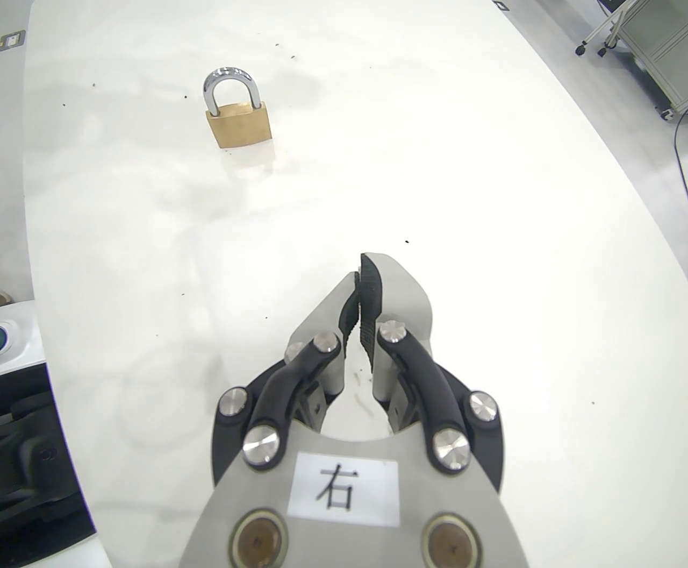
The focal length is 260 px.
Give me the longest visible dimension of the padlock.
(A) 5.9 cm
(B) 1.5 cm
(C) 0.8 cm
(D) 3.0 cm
A
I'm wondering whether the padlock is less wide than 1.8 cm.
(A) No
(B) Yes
A
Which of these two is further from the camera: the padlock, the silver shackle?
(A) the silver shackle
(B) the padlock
B
